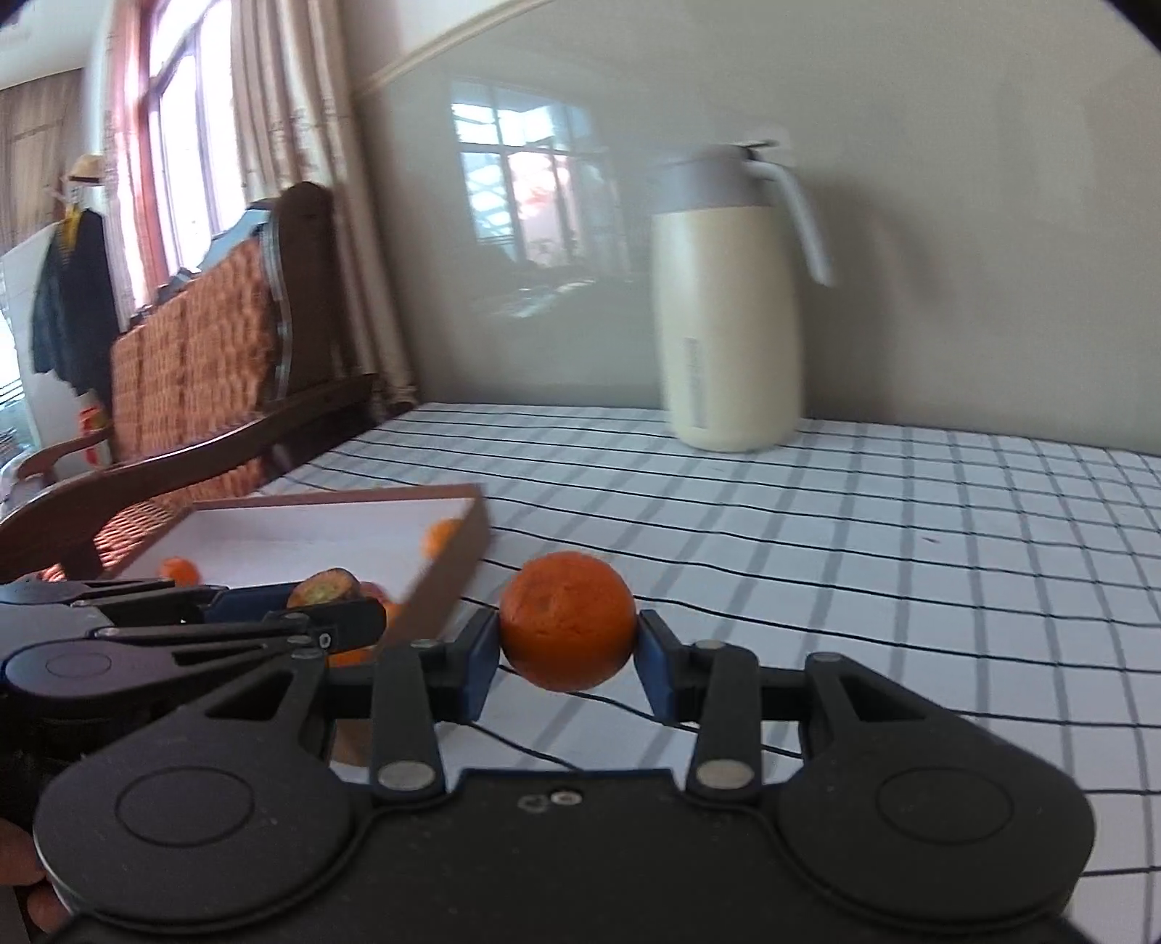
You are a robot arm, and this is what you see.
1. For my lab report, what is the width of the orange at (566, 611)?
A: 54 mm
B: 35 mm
B
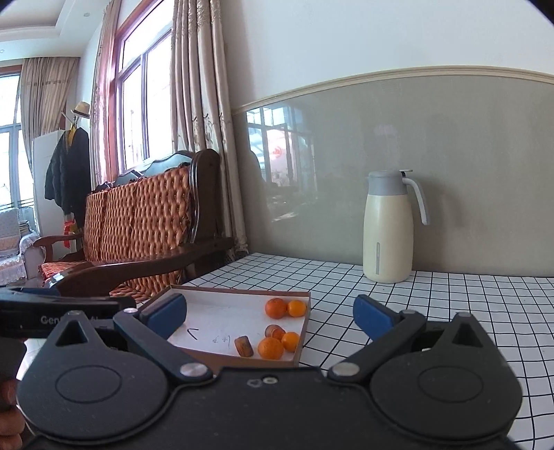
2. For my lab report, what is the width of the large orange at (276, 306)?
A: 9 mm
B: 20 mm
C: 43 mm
C
